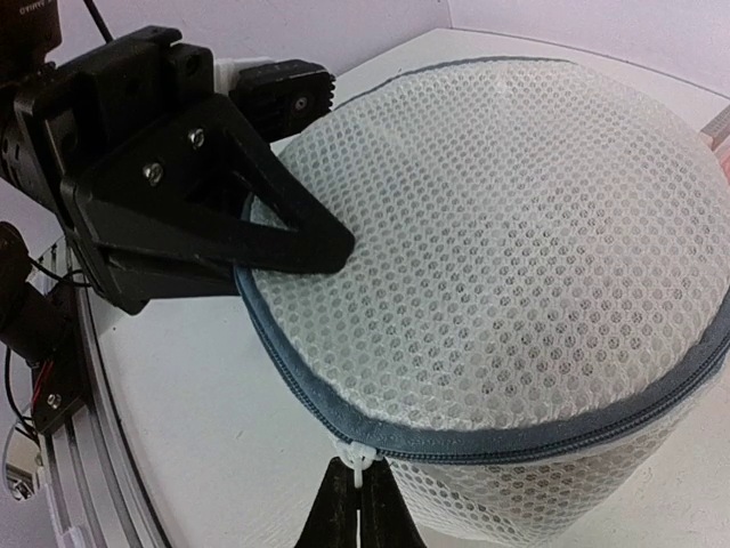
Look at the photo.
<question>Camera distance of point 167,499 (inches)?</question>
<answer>8.0in.</answer>
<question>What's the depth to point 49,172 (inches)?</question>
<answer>3.8in.</answer>
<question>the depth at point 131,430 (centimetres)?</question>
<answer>It's 24.4cm away.</answer>
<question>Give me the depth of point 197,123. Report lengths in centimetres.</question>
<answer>It's roughly 11.8cm from the lens.</answer>
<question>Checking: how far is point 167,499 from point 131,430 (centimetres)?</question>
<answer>About 6.7cm, straight-line.</answer>
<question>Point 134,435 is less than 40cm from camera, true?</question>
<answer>Yes.</answer>
